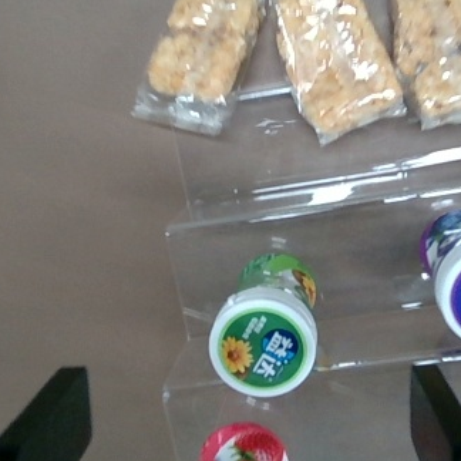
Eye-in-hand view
How far ahead of the fingertips is the lid seen at (262,346), measured along the gripper's pointing direction? 11.9 centimeters
